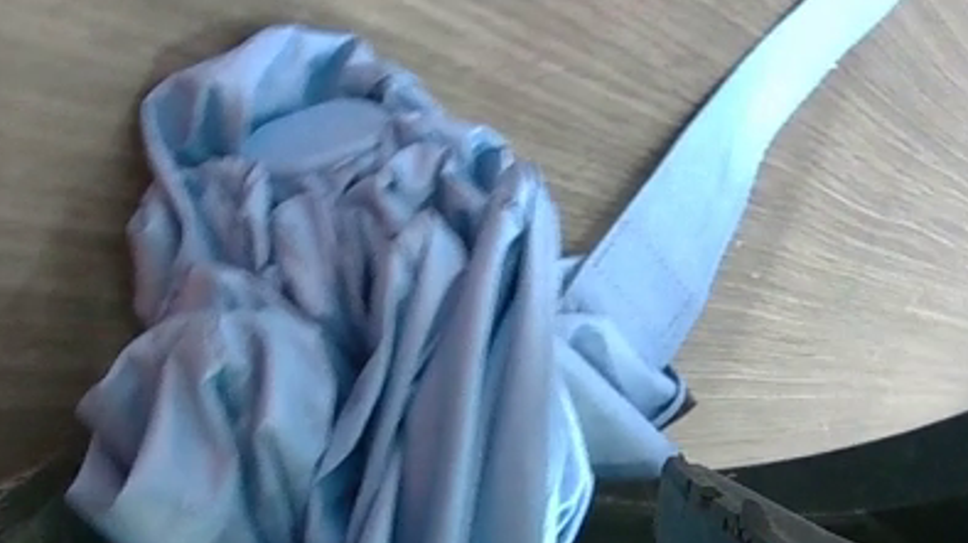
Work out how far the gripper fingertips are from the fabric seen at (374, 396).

27 mm

